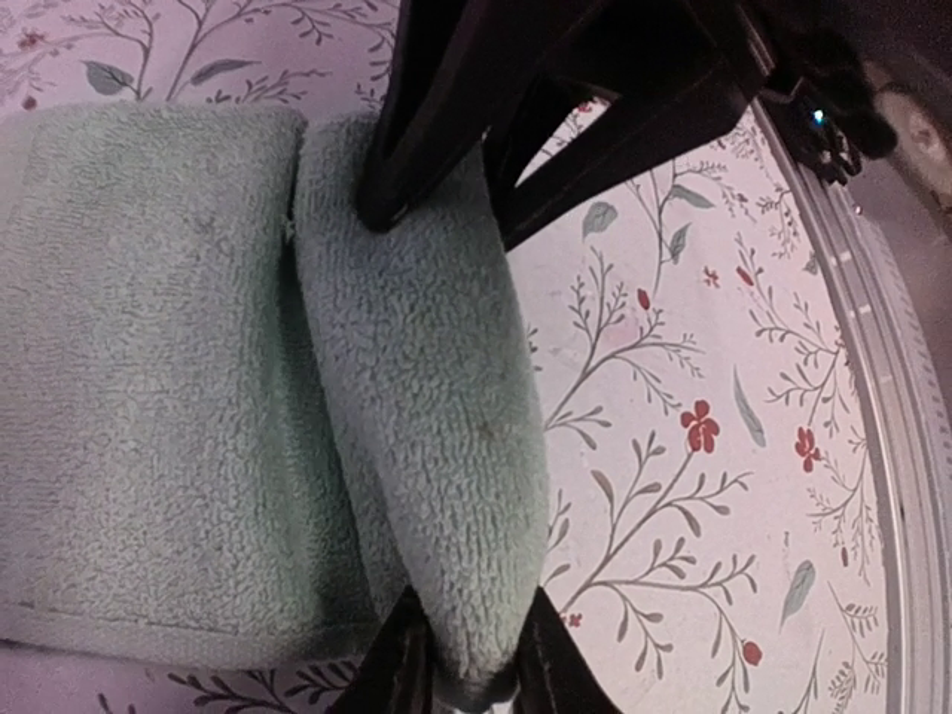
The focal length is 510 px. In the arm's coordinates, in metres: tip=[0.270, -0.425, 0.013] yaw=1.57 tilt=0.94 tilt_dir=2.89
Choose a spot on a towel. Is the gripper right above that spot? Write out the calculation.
Towel: pixel (418, 333)
Where the gripper would land: (473, 606)
Offset right in the image ≈ -0.019 m
Offset up in the image ≈ 0.046 m
Image right, in the arm's axes = (cos(yaw), sin(yaw)) = (cos(1.57), sin(1.57)) = (0.001, 1.000)
Image up, in the arm's axes = (-sin(yaw), cos(yaw)) = (-1.000, 0.001)
Move = offset right × image right + offset up × image up = -0.019 × (0.001, 1.000) + 0.046 × (-1.000, 0.001) = (-0.046, -0.019) m
Target = tip + move = (0.270, -0.425) + (-0.046, -0.019) = (0.224, -0.444) m
Length of the move = √((-0.046)² + (-0.019)²) = 0.050 m
Lined up (within 0.02 m)? 0.050 ≥ 0.02, so no
